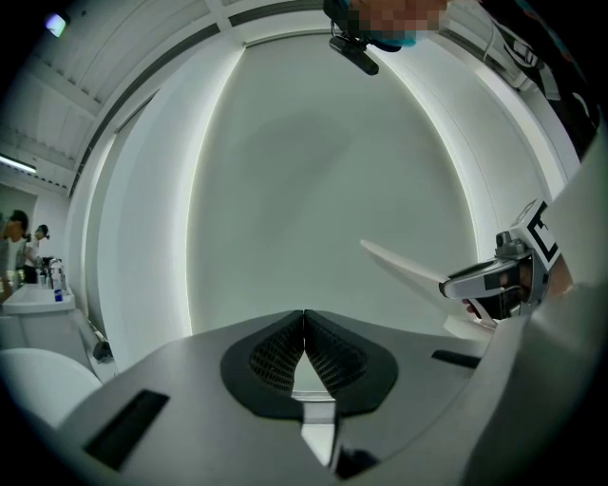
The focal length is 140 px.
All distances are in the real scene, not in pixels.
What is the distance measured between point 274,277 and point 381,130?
1.448 ft

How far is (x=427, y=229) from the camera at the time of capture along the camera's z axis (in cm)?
25.1

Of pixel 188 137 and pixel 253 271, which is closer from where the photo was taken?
pixel 253 271

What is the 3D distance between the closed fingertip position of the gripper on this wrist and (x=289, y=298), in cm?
17.2

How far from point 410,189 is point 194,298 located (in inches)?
22.61

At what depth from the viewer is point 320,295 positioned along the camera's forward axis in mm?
262

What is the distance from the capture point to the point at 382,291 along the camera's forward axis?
0.250 meters

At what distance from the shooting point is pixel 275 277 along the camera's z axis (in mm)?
276

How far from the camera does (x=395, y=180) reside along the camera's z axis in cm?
26.9

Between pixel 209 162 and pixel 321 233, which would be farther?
pixel 209 162

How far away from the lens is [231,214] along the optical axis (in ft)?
0.994

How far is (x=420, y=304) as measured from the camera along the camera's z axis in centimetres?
23.6

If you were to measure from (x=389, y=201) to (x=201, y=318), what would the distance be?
510 mm

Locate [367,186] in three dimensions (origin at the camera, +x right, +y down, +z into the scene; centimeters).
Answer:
(13.2, -11.7, 27.5)

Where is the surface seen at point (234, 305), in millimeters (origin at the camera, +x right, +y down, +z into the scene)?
(-152, 137, 280)

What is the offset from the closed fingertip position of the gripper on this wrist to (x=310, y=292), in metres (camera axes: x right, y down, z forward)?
(0.004, 0.043, 0.155)

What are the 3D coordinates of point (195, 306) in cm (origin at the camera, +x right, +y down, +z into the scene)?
(-27.4, 16.1, 29.3)

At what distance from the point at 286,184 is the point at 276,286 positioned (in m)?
0.213

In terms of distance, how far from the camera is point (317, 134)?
0.301 metres

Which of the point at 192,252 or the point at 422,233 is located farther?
the point at 192,252

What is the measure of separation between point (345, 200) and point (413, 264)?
19.2cm

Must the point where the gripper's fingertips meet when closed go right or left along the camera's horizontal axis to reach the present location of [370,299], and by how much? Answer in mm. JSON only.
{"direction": "right", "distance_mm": 119}

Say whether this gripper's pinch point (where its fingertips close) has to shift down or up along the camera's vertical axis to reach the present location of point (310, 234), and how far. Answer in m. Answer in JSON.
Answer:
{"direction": "up", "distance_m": 0.068}

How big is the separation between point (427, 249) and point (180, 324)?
627 millimetres

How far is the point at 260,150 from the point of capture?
314mm
